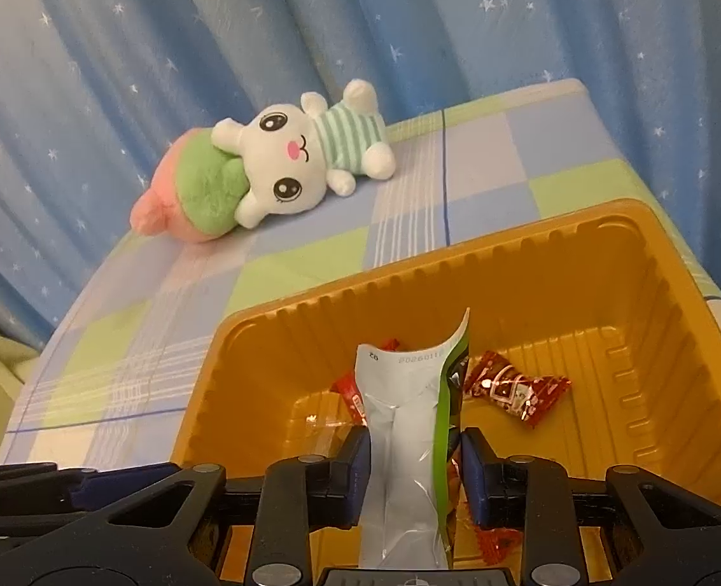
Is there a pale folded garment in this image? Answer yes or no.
no
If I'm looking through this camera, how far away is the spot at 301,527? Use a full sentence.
As far as I can tell, the spot at 301,527 is 6.9 centimetres from the camera.
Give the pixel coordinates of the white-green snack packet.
401,457
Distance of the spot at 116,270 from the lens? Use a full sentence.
The distance between the camera and the spot at 116,270 comes out to 71.4 centimetres.
